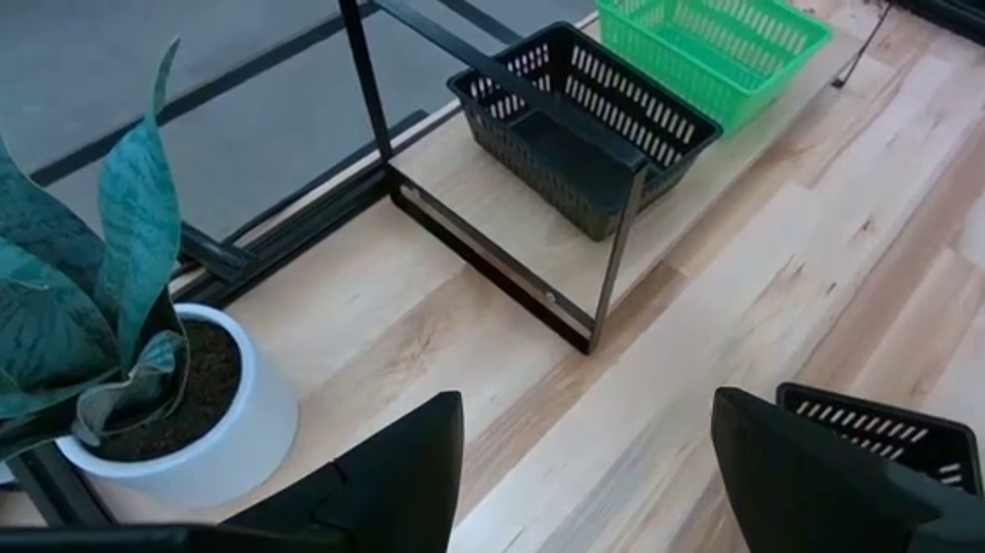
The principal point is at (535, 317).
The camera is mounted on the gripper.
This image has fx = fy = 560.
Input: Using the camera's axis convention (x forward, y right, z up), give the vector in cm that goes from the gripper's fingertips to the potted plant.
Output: [17.6, -18.9, -3.4]
